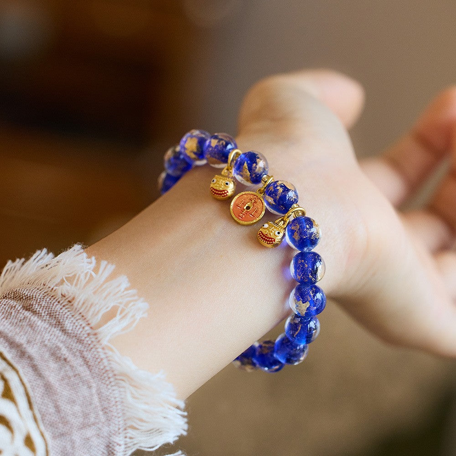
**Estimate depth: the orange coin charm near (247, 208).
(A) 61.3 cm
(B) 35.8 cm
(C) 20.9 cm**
(C)

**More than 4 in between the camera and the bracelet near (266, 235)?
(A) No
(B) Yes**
(B)

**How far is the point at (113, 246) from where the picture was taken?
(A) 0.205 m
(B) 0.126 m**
(A)

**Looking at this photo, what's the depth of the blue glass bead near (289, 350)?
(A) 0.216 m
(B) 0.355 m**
(A)

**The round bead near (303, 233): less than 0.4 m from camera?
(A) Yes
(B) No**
(A)

